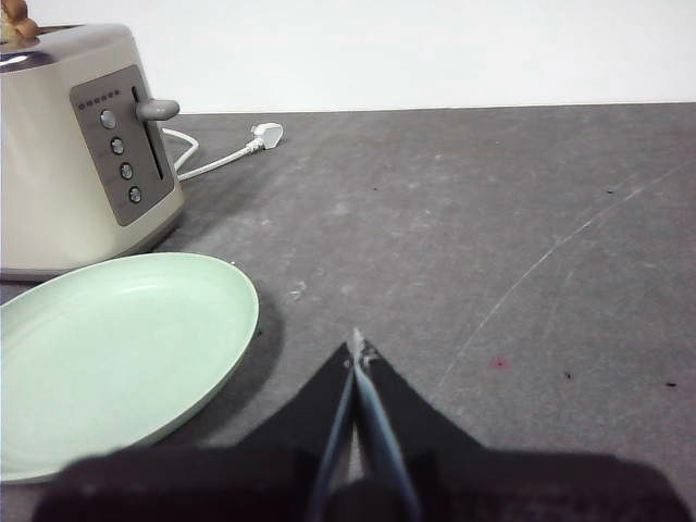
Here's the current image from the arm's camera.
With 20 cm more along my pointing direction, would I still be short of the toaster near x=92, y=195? yep
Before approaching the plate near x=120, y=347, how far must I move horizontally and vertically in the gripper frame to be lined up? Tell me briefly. You'd move 15.8 cm to the left and 10.2 cm down.
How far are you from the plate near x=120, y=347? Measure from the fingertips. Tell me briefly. The plate sits 25.4 cm from the gripper's fingertips.
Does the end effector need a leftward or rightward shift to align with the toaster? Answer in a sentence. In the photo, the toaster is found to the left of the gripper.
